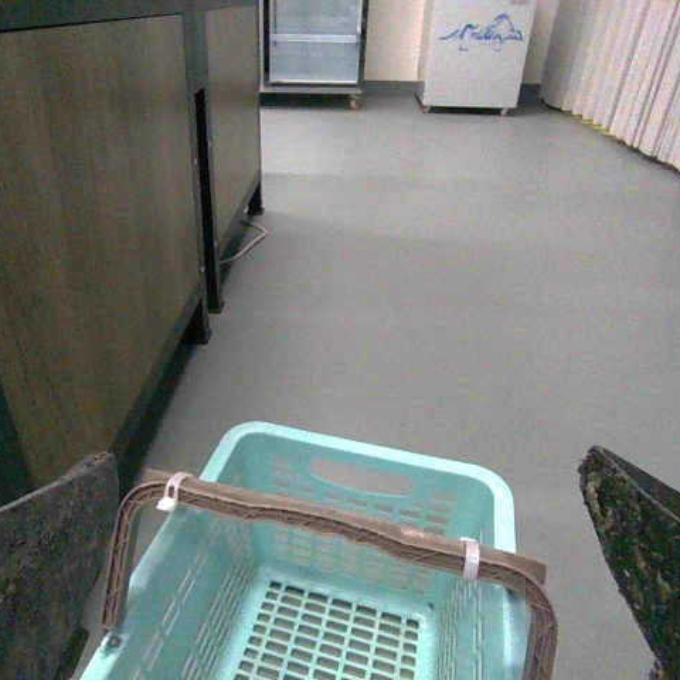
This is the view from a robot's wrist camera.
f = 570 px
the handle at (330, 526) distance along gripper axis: 17 centimetres
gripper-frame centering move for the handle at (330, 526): 2 centimetres to the right; 20 centimetres down
